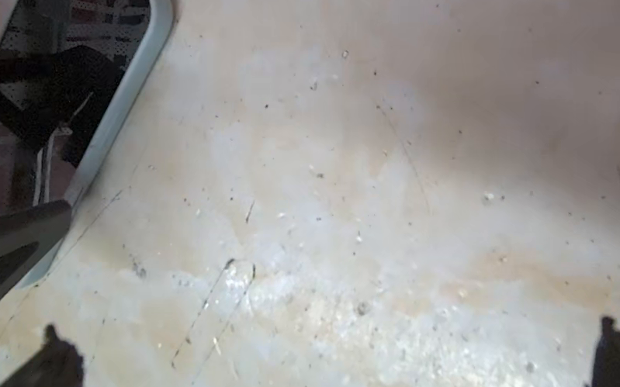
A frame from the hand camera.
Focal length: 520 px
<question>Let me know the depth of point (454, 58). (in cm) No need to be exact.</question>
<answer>The camera is 16 cm from point (454, 58).</answer>
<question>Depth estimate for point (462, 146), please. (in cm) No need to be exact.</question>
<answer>16 cm, roughly.</answer>
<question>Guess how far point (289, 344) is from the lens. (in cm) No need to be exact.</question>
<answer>It's roughly 20 cm from the lens.</answer>
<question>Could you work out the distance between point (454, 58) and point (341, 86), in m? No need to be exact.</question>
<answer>Approximately 0.04 m.</answer>
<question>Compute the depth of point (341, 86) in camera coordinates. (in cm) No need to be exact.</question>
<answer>Close to 18 cm.</answer>
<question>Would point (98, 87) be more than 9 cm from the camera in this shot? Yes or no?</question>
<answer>Yes.</answer>
